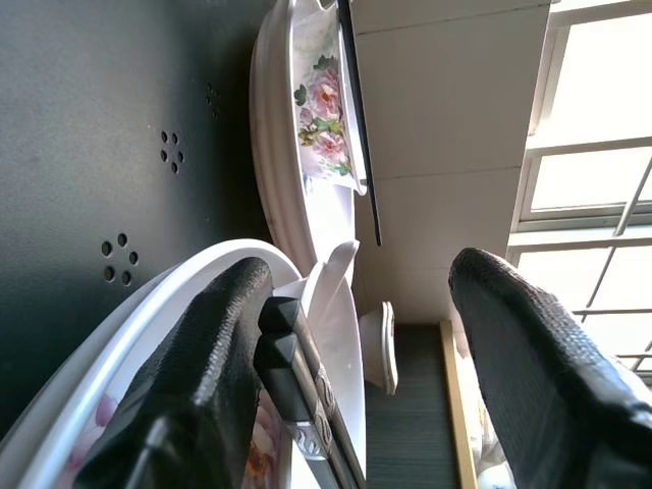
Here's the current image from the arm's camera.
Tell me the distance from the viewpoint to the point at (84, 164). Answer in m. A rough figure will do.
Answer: Somewhere near 0.12 meters.
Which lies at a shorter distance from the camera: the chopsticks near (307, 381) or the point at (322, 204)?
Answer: It looks like the chopsticks near (307, 381) is nearer.
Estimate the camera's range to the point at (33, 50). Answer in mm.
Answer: The depth is 109 millimeters.
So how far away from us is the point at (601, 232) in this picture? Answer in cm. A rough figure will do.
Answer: It's 100 centimeters away.
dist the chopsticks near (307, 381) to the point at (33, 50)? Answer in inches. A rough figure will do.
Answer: Best guess: 4 inches.
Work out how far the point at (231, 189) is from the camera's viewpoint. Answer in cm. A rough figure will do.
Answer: The point at (231, 189) sits about 23 centimeters away.
